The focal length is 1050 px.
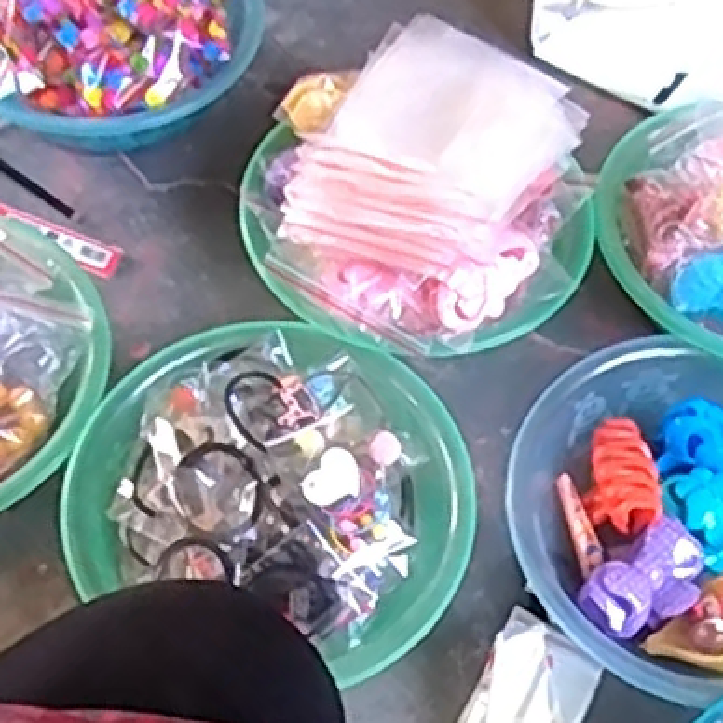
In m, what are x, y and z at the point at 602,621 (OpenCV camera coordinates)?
(0.147, 0.159, 0.623)

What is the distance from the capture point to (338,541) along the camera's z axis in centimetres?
60.0

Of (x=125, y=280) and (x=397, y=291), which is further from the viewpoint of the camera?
(x=125, y=280)

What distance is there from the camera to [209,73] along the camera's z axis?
802mm

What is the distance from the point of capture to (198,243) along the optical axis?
79.5 centimetres

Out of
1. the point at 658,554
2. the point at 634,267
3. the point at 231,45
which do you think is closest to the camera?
the point at 658,554

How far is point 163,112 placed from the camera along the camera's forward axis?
78.0 cm

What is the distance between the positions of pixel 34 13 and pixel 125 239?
0.547ft

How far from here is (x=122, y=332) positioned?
2.509ft

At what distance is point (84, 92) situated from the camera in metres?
0.771

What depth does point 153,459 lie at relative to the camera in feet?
2.056

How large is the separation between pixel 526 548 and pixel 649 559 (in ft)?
0.256

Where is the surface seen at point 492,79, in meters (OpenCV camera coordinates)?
(0.091, -0.193, 0.742)

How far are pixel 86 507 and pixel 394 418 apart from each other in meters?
0.196

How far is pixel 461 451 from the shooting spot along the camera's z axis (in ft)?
2.123

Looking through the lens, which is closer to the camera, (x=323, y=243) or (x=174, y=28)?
(x=323, y=243)

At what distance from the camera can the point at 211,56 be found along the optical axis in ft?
2.624

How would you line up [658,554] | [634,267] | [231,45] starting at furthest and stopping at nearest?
[231,45] > [634,267] > [658,554]

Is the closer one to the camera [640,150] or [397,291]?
[397,291]

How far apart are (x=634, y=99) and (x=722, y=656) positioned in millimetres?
483

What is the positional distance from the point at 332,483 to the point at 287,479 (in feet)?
0.123

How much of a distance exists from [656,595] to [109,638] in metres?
0.377

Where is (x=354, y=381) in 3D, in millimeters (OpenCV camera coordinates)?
(-4, 13, 664)
